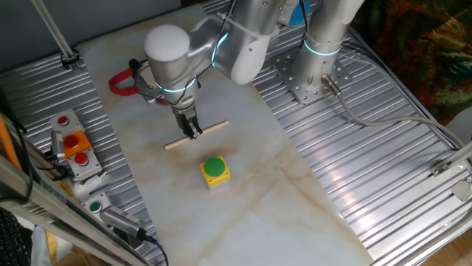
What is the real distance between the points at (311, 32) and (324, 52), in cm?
7.6
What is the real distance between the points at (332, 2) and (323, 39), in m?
0.138
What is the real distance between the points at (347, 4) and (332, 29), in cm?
10.4
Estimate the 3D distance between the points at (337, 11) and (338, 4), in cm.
2.7
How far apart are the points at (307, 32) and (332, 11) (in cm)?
13.2
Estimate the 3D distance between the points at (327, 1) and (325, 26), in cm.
8.1
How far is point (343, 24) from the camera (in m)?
0.972
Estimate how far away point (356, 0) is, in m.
0.895
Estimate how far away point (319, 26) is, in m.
0.999
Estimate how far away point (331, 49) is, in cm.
106.6
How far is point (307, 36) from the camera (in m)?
1.064
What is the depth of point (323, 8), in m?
0.953
